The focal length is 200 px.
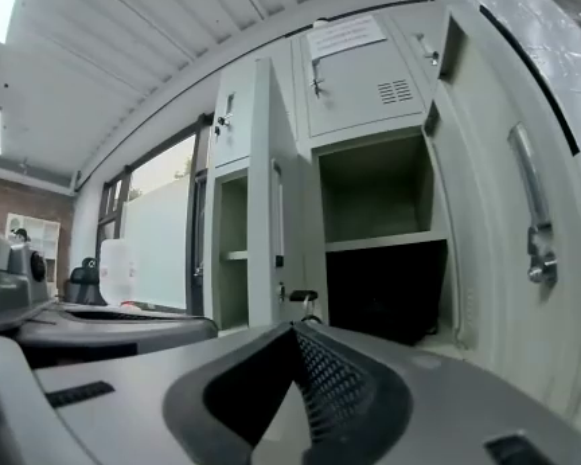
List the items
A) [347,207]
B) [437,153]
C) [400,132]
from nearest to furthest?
[437,153], [400,132], [347,207]

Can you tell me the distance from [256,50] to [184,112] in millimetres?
975

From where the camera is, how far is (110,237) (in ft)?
8.442

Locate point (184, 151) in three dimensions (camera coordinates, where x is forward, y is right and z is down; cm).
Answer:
(198.0, -114.7, -87.5)

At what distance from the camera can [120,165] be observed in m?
2.515

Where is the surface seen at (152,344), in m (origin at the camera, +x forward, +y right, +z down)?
(0.083, -0.068, 0.056)

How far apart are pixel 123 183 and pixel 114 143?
0.625 m

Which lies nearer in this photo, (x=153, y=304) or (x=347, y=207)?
(x=347, y=207)

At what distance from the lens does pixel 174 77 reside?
1548 millimetres

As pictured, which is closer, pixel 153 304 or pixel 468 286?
pixel 468 286

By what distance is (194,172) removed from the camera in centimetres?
168.0

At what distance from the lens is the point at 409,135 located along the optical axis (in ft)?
1.216

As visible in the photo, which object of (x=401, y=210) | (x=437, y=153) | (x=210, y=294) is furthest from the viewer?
(x=401, y=210)

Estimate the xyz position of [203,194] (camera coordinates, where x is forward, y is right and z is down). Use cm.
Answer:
(168.1, -75.5, -33.1)

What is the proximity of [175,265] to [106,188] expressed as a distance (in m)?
2.746

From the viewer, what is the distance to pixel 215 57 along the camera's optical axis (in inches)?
51.03

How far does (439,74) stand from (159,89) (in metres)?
2.486

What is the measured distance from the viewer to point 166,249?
1824 millimetres

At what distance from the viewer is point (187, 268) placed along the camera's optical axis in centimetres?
153.3

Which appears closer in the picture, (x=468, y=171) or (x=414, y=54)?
(x=468, y=171)

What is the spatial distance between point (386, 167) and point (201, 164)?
5.398 feet

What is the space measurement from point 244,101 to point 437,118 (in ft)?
1.757

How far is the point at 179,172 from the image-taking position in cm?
195.8
